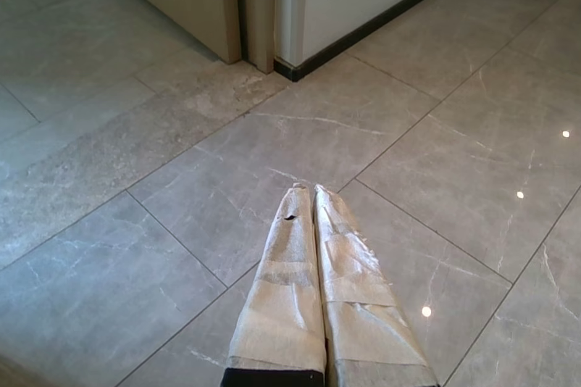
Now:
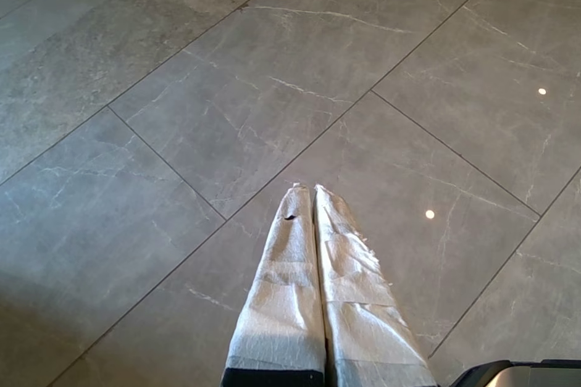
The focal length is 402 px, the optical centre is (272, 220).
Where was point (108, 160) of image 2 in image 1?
[123, 235]
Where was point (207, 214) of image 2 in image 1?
[210, 282]
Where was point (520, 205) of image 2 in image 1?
[493, 274]
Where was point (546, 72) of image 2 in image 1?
[503, 165]
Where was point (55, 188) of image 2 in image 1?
[73, 259]
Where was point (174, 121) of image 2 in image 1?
[184, 203]
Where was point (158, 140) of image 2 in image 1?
[169, 218]
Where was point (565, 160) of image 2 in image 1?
[529, 236]
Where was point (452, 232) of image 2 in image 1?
[434, 298]
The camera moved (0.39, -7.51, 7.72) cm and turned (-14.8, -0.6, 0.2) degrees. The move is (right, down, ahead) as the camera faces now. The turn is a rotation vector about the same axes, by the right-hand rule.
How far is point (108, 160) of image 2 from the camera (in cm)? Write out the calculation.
Match in image 1: (123, 235)
Lens distortion: small
Without the rotation = (123, 235) rotated by (14.8, 0.6, -0.2) degrees = (124, 130)
Shift in y = 130 - 160 = -30 px
Pixels from centre = 130 - 220 = -90 px
Depth = (focal length × move down - pixels from centre × move ahead) / shift = (402 × (-7.51) - (-90) × 7.72) / (-30) = (-3019.02 - (-694.8)) / (-30) = -2324.22 / (-30) = 77.5 cm
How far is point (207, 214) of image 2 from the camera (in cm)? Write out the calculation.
Match in image 1: (210, 282)
Lens distortion: small
Without the rotation = (210, 282) rotated by (14.8, 0.6, -0.2) degrees = (215, 178)
Shift in y = 178 - 214 = -36 px
Pixels from centre = 178 - 220 = -42 px
Depth = (focal length × move down - pixels from centre × move ahead) / shift = (402 × (-7.51) - (-42) × 7.72) / (-36) = (-3019.02 - (-324.24)) / (-36) = -2694.78 / (-36) = 74.9 cm
